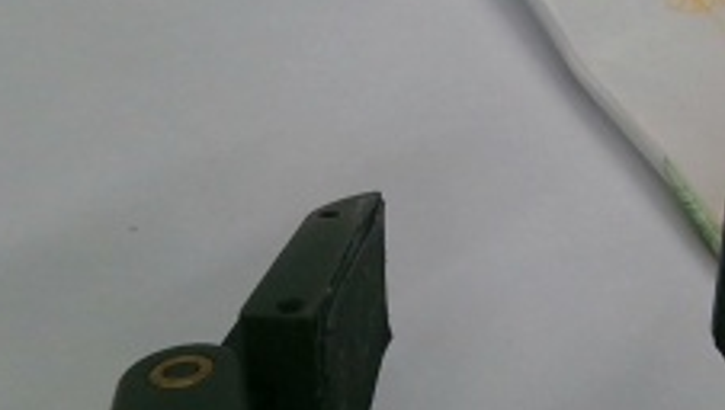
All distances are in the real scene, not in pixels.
Pixel (325, 241) and pixel (409, 206) are 7.7 cm apart.
A straight line from pixel (463, 363) to pixel (566, 328) would be 2.7 cm long.
Pixel (463, 363) is at a depth of 15.5 cm.
The estimated depth of pixel (627, 120) from the camera is 18.2 cm.
The range from the camera to pixel (409, 206) is 16.6 cm.
Checking pixel (325, 241) against pixel (566, 328), the one with less depth is pixel (325, 241).
From where the picture was taken, pixel (123, 84) is about 16.6 cm away.
